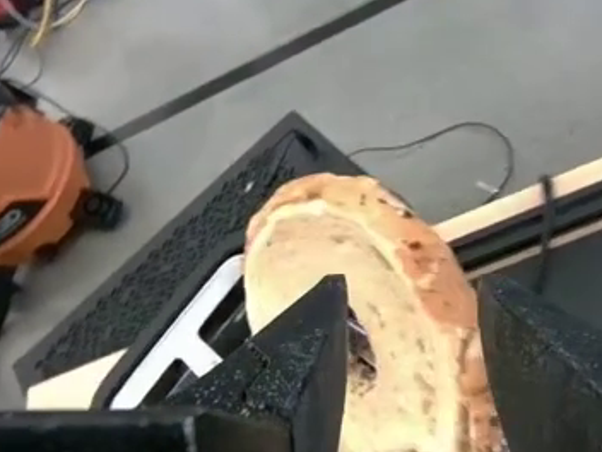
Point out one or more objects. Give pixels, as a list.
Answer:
- pale bagel [358,285]

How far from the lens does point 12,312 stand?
5.876 feet

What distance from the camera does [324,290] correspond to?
97 mm

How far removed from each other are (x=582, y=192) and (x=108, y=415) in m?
0.389

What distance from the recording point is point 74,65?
231.4 cm

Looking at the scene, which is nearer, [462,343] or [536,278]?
[462,343]

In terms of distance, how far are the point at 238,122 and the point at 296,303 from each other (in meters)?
1.738

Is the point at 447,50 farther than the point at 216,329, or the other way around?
the point at 447,50

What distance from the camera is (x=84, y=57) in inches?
90.83

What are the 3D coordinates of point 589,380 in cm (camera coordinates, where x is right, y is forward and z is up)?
(3.4, 6.2, -1.8)

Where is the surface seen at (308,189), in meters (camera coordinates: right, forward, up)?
(0.003, 0.164, 0.011)

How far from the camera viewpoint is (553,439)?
7.3cm

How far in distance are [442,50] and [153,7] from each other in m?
1.285

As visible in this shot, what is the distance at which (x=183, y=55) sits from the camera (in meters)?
2.058

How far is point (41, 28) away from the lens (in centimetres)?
250.1

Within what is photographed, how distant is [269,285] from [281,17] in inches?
74.50

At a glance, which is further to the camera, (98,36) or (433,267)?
(98,36)

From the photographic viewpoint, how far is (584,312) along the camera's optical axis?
0.344m
